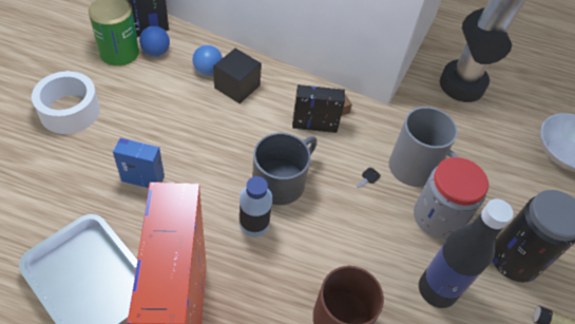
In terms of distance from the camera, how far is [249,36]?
1052 mm

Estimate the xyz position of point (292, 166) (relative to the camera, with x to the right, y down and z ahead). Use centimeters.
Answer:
(0.8, 0.7, 91.5)

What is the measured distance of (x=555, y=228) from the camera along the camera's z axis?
71.5cm

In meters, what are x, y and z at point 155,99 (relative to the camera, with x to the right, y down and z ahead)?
(-0.239, -0.113, 0.979)

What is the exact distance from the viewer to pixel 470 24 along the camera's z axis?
95.1cm

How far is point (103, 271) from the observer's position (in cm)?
78.2

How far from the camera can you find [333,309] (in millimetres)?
777

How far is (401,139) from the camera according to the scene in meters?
0.868

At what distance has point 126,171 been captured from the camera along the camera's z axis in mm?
844

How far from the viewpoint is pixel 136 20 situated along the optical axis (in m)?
1.034

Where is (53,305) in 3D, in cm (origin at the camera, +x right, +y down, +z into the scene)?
(-32.2, 19.7, 74.8)

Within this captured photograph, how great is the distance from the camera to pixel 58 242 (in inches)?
31.23
